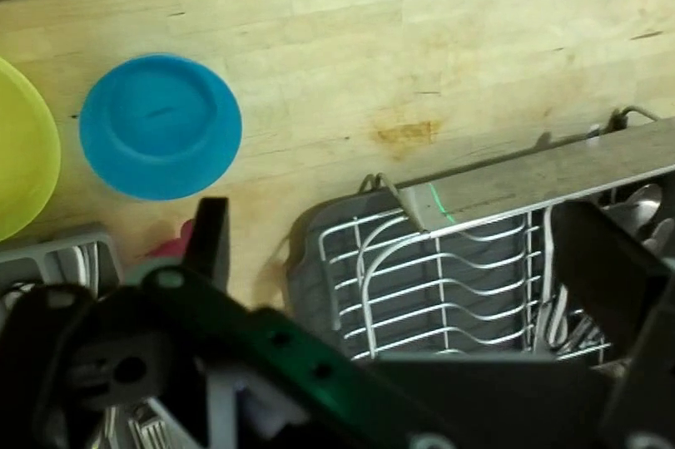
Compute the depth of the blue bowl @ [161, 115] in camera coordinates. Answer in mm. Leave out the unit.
499
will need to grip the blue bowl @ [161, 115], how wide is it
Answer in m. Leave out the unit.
0.12
